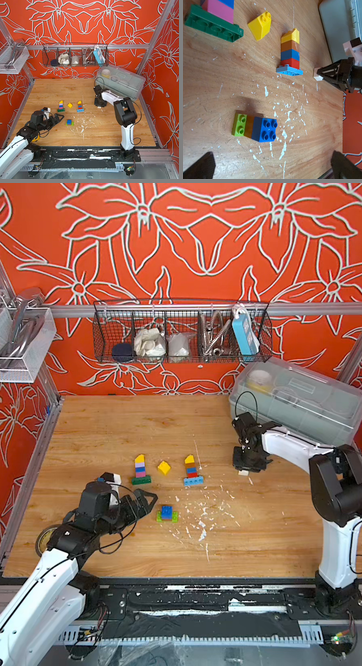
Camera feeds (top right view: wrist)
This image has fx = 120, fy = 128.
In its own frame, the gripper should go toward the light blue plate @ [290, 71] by 4 cm to the right and 1 cm up.
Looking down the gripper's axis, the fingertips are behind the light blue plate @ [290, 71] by 18 cm.
